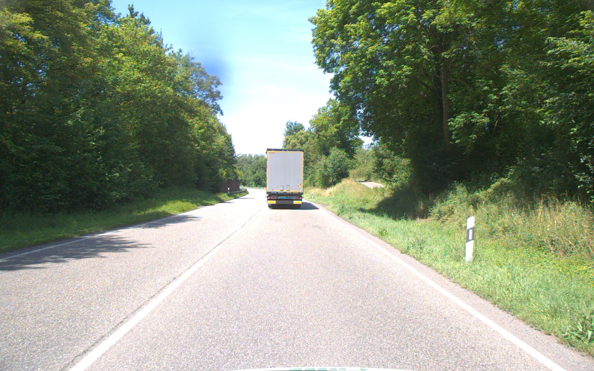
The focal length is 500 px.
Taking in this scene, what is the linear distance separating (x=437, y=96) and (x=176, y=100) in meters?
27.2

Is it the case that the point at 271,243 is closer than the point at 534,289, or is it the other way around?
the point at 534,289

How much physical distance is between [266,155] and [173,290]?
1016 inches

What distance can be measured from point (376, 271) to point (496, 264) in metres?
2.13

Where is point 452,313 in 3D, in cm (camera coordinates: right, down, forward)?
(187, 155, 620)

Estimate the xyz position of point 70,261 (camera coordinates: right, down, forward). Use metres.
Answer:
(-4.74, 1.53, 10.21)

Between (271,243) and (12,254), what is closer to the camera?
(12,254)

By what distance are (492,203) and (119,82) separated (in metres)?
23.8

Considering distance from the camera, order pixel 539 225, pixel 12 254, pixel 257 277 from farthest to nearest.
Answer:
pixel 539 225
pixel 12 254
pixel 257 277

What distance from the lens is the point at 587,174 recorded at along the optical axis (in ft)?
38.8

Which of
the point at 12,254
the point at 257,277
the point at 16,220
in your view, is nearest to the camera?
the point at 257,277

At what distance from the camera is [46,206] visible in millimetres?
21518

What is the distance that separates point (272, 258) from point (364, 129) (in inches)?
652

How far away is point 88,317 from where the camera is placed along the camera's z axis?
5.86m

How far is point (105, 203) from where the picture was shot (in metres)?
27.6

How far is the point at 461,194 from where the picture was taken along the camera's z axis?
19.5 metres

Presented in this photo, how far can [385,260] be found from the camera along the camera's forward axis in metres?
10.7

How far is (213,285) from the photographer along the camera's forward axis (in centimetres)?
777

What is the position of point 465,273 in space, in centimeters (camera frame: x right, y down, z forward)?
(273, 145, 833)

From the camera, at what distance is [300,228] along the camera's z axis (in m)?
19.2

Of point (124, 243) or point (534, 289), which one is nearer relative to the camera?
point (534, 289)

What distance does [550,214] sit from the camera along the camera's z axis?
41.9ft

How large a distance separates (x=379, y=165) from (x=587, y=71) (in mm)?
32238
